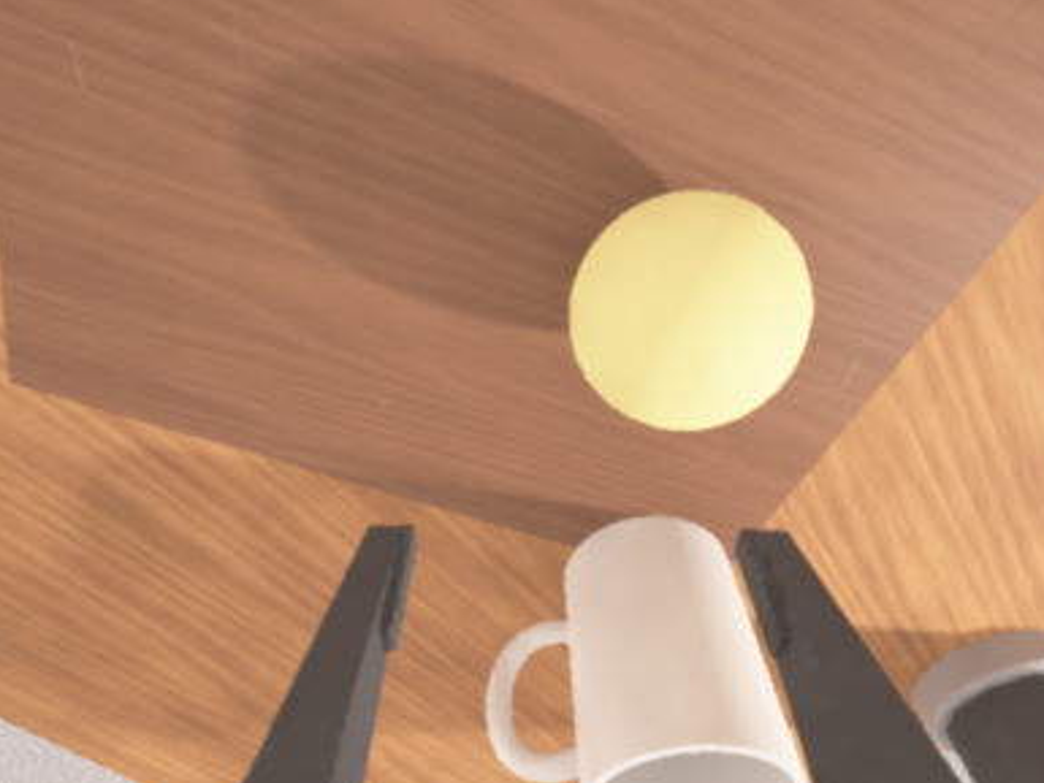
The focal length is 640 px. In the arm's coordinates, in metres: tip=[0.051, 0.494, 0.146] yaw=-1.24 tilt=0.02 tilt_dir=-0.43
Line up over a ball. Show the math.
Ball: pixel (690, 310)
Going straight down, the gripper lands at: (553, 309)
Error right in the image ≈ 0.029 m
Error up in the image ≈ 0.027 m
Image right, in the arm's axes = (cos(yaw), sin(yaw)) = (cos(-1.24), sin(-1.24)) = (0.325, -0.946)
Image up, in the arm's axes = (-sin(yaw), cos(yaw)) = (0.946, 0.325)
Move = error right × image right + error up × image up = 0.029 × (0.325, -0.946) + 0.027 × (0.946, 0.325) = (0.035, -0.019) m
New position = tip + move = (0.051, 0.494) + (0.035, -0.019) = (0.086, 0.475) m
Distance to move = √(0.035² + (-0.019)²) = 0.040 m
Lined up to begin with (within 0.02 m)? 0.040 ≥ 0.02, so no
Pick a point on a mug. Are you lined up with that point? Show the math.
Mug: pixel (660, 697)
Going straight down, the gripper lands at: (553, 309)
Error right in the image ≈ 0.035 m
Error up in the image ≈ -0.098 m
Image right, in the arm's axes = (cos(yaw), sin(yaw)) = (cos(-1.24), sin(-1.24)) = (0.325, -0.946)
Image up, in the arm's axes = (-sin(yaw), cos(yaw)) = (0.946, 0.325)
Move = error right × image right + error up × image up = 0.035 × (0.325, -0.946) + (-0.098) × (0.946, 0.325) = (-0.081, -0.065) m
New position = tip + move = (0.051, 0.494) + (-0.081, -0.065) = (-0.030, 0.429) m
Distance to move = √((-0.081)² + (-0.065)²) = 0.104 m
Lined up (within 0.02 m)? 0.104 ≥ 0.02, so no
